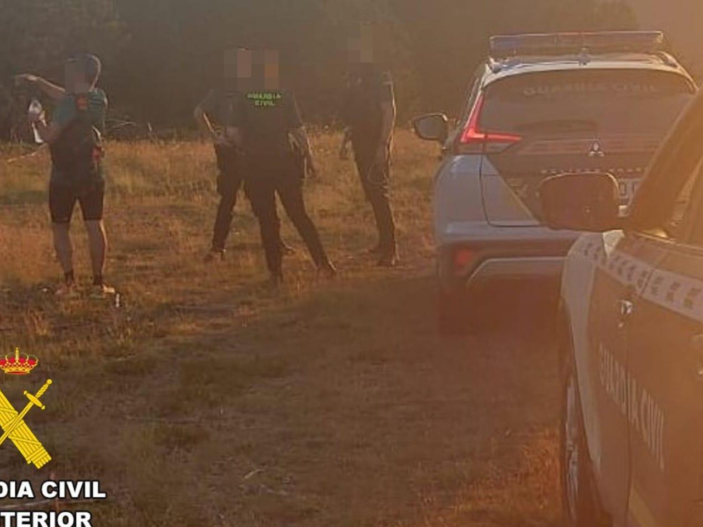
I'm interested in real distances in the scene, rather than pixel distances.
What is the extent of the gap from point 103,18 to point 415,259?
31.8 meters

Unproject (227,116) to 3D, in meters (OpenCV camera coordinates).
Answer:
(-0.89, -1.06, 10.45)

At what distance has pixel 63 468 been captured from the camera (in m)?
5.71

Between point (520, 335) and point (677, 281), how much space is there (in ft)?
17.4

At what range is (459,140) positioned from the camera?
7729 mm

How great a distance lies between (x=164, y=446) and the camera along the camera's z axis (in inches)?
237

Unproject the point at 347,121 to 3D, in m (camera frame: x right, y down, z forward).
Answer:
(-0.03, -1.09, 11.06)

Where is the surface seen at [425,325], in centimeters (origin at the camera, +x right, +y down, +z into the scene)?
(44, 37, 870)

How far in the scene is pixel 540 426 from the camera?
243 inches

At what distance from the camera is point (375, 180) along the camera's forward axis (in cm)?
1080

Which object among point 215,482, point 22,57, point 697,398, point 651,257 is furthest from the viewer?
point 22,57

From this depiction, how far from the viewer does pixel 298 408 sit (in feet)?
21.9

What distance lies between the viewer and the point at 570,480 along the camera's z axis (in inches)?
176

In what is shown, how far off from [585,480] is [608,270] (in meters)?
0.66

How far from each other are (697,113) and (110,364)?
4.64 meters

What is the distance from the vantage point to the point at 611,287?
3789mm

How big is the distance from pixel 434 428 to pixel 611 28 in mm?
43718

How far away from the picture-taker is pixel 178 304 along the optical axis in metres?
9.60

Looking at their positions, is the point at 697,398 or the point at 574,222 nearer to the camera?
the point at 697,398

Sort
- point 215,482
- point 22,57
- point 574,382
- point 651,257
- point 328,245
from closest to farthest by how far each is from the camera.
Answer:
point 651,257, point 574,382, point 215,482, point 328,245, point 22,57

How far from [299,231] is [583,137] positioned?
3.38 m

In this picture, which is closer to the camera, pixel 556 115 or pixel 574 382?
pixel 574 382

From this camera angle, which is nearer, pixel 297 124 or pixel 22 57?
pixel 297 124
